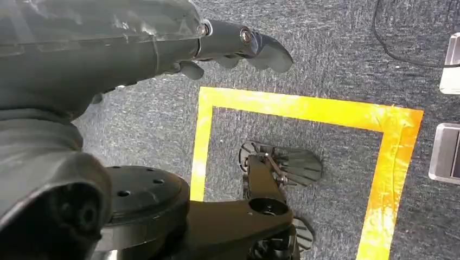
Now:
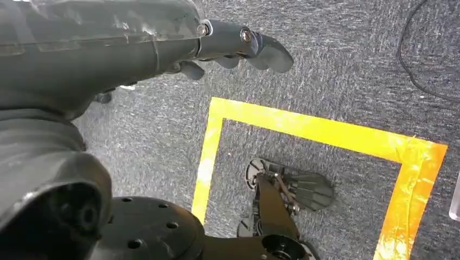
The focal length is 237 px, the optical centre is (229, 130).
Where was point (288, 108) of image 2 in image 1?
[274, 90]
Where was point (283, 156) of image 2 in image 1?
[273, 137]
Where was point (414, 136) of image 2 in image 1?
[392, 105]
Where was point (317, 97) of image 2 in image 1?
[300, 77]
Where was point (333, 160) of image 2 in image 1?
[320, 135]
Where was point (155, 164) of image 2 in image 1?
[150, 158]
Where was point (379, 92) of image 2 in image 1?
[358, 66]
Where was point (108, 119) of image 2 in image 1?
[100, 119]
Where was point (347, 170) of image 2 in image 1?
[333, 144]
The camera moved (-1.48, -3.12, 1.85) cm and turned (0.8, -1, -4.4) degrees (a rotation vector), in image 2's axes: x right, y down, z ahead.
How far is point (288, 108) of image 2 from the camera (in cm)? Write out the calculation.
Same point in image 1: (274, 90)
Lens distortion: small
With the camera's turn undone = (274, 90) rotated by (-0.8, 1, 4.4) degrees = (281, 97)
Shift in y = 97 − 108 = -11 px
Pixels from centre = 97 − 130 = -33 px
Depth = (focal length × move down − pixels from centre × move ahead) / shift = (237 × (-3.12) − (-33) × 1.85) / (-11) = (-739.44 − (-61.05)) / (-11) = -678.39 / (-11) = 61.7 cm
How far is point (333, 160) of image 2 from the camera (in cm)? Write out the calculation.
Same point in image 1: (320, 135)
Lens distortion: small
With the camera's turn undone = (320, 135) rotated by (-0.8, 1, 4.4) degrees = (324, 146)
Shift in y = 146 − 160 = -14 px
Pixels from centre = 146 − 130 = 16 px
Depth = (focal length × move down − pixels from centre × move ahead) / shift = (237 × (-3.12) − 16 × 1.85) / (-14) = (-739.44 − 29.6) / (-14) = -769.04 / (-14) = 54.9 cm
